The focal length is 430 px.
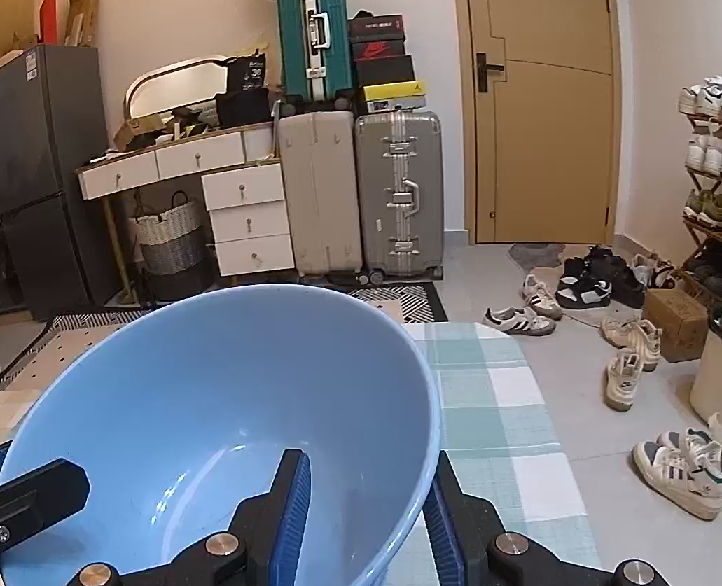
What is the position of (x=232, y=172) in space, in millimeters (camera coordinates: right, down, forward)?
(-614, -599, 1970)

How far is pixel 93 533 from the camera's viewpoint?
0.144 meters

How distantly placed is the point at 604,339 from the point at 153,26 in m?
2.932

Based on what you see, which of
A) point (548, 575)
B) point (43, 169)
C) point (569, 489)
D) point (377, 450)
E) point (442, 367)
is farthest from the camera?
point (43, 169)

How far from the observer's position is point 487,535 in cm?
7.7

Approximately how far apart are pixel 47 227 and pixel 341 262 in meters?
1.722

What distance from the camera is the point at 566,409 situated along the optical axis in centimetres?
122.7

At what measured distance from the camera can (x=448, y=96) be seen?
2.337 m

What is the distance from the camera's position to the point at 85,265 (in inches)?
82.77

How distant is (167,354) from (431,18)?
260.3 cm

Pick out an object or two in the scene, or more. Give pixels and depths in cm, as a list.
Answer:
- light blue bowl [202, 393]: 21.1 cm

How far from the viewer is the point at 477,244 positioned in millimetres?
2686

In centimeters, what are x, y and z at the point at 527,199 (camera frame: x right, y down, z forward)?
(106.2, -62.6, 258.6)

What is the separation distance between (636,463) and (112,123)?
311.1cm

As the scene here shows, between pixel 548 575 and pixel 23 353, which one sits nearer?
pixel 548 575

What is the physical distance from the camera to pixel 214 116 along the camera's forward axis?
1986 mm

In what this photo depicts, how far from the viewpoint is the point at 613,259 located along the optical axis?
6.544 feet

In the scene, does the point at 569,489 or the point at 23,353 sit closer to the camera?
the point at 569,489
